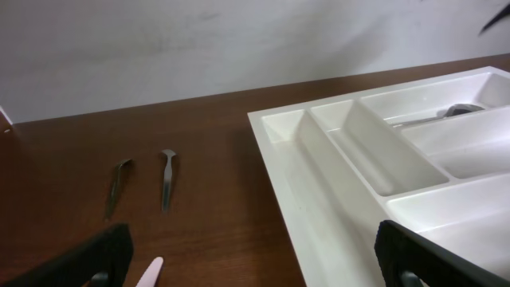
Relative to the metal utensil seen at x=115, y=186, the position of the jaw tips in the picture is lower.
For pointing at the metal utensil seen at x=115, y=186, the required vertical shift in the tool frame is down.
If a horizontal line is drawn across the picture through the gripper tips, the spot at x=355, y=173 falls above it.
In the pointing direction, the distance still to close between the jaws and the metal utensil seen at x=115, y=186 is 9 in.
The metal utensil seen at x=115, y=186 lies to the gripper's left.
